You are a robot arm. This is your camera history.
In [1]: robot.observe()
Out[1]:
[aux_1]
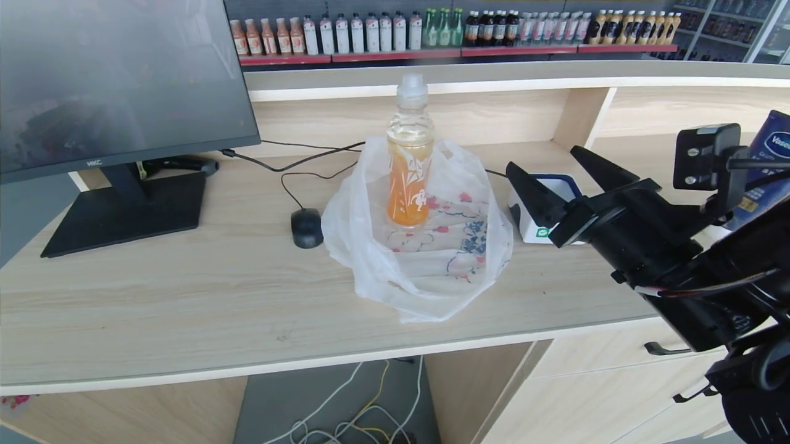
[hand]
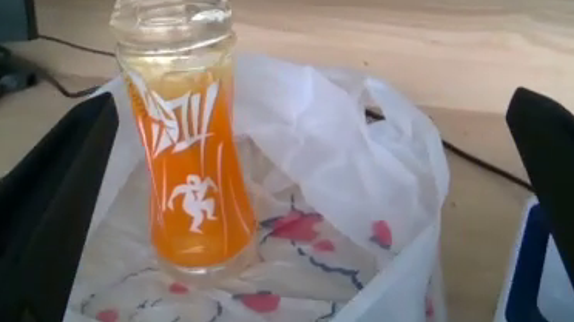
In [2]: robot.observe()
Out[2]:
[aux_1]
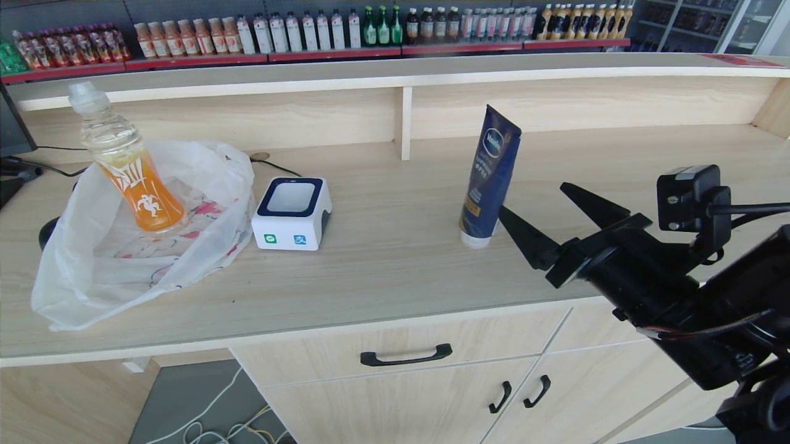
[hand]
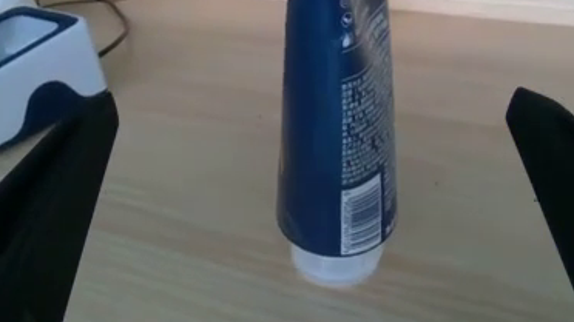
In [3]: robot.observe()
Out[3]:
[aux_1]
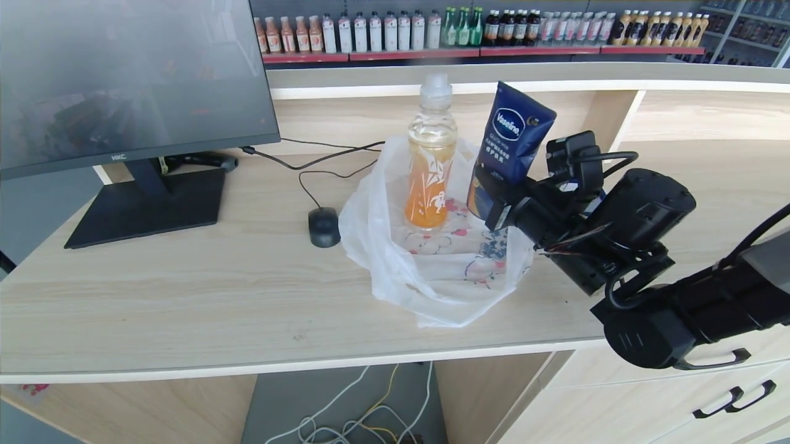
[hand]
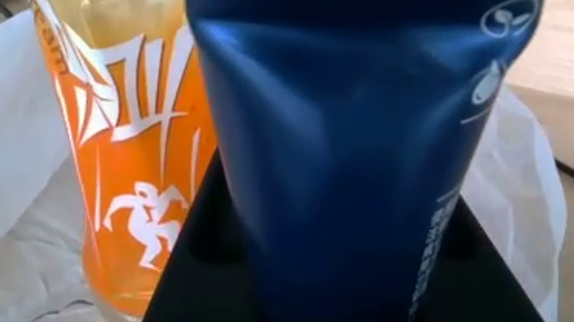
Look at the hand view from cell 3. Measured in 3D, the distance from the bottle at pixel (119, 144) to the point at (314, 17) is 13 centimetres.
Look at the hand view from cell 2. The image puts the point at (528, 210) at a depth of 31 centimetres.
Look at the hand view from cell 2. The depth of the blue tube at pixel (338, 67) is 18 centimetres.
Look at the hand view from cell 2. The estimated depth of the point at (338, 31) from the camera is 17 centimetres.
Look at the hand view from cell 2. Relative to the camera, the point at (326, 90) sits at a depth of 19 centimetres.
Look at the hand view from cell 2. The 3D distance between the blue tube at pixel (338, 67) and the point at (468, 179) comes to 19 centimetres.
